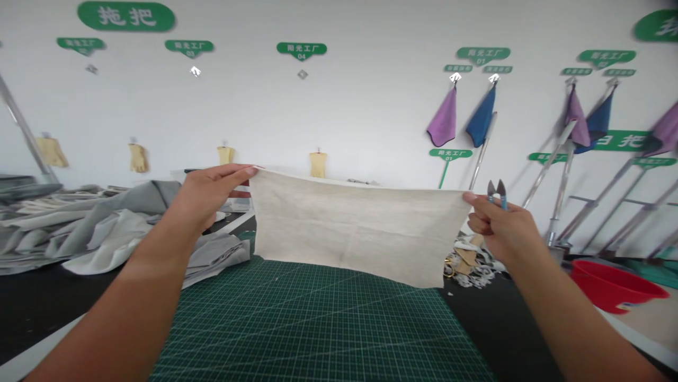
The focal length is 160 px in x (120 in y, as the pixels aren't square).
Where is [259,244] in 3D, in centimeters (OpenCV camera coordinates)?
(-15.8, 15.2, 34.0)

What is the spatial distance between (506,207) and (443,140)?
117.8cm

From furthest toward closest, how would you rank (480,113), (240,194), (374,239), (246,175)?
(480,113) → (374,239) → (240,194) → (246,175)

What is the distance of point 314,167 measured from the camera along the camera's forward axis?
4.490 ft

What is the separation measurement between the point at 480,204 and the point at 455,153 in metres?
1.31

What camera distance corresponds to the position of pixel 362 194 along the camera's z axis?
0.977 feet

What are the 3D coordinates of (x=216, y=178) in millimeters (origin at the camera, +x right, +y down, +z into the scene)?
(-184, -23, 252)

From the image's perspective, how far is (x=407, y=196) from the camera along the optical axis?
0.30m

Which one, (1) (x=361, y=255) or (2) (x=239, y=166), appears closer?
(2) (x=239, y=166)

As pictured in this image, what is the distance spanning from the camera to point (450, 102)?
3.636ft

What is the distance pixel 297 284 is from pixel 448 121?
1498 mm

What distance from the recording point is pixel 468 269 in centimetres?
44.5

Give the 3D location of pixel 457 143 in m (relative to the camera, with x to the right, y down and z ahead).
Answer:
(0.928, -0.463, 1.235)

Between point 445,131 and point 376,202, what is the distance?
1275 mm

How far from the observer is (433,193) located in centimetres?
29.7

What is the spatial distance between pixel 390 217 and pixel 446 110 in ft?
4.33

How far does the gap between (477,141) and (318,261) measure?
1.56 meters

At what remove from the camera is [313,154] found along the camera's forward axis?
4.364 ft

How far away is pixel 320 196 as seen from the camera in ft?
0.96

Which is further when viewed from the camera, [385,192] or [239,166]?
[385,192]

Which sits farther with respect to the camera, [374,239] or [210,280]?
[210,280]

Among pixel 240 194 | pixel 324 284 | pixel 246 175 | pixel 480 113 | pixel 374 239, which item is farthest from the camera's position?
pixel 480 113

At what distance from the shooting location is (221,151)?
1344 millimetres
